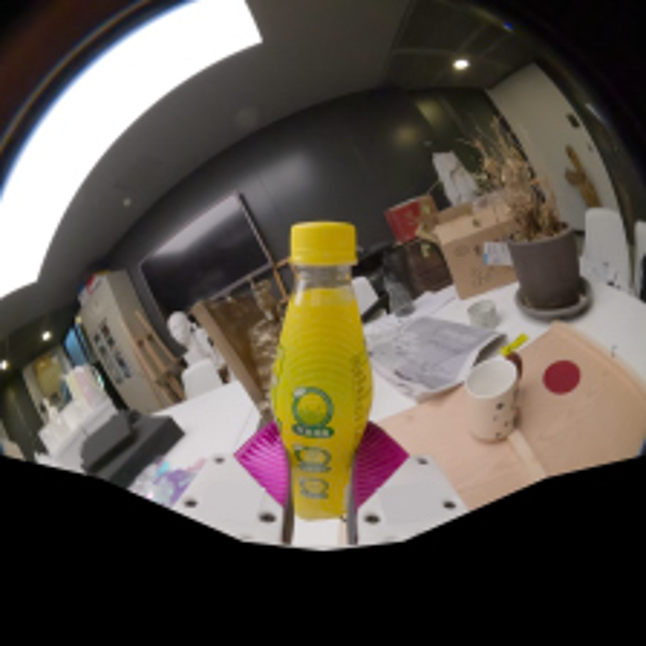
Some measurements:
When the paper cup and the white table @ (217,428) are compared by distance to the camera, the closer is the paper cup.
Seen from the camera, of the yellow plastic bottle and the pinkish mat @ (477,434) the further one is the pinkish mat.
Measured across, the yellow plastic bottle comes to four centimetres.
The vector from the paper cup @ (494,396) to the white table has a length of eighty-six centimetres.
